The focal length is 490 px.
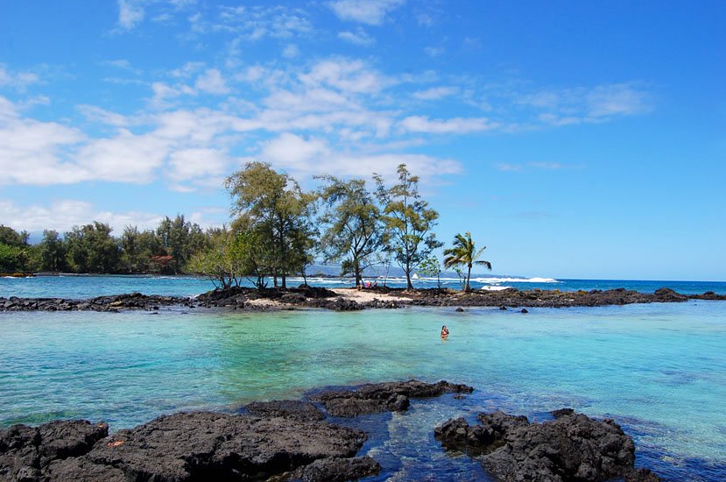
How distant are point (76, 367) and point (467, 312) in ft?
92.3

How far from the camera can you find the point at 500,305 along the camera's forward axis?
43.7 meters

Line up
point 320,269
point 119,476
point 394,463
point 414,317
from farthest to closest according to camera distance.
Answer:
point 320,269 > point 414,317 > point 394,463 > point 119,476

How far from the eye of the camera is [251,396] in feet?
39.9

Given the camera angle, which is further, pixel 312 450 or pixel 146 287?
pixel 146 287

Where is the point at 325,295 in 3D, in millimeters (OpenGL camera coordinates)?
(-3470, -5040, -45002)

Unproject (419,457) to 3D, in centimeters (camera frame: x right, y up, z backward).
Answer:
(97, -376, -848)

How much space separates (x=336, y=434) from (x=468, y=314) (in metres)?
28.3

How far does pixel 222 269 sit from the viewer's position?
141 ft

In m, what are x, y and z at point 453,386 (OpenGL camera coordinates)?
(2.43, -3.91, -13.18)

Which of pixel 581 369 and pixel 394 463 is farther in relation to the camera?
pixel 581 369

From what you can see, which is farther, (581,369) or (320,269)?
(320,269)

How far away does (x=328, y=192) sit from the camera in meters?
50.8

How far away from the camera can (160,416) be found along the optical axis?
9.91m

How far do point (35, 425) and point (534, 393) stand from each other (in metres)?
11.5

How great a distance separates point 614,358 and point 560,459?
12.4m

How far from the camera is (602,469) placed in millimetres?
8066

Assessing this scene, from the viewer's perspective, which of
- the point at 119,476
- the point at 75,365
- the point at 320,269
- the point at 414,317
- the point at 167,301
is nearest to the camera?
the point at 119,476

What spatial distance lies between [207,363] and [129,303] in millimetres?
24611

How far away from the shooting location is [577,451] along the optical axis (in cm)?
830

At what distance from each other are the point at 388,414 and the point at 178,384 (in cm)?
608

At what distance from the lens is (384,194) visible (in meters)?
54.1

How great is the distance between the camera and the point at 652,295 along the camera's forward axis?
58.8m
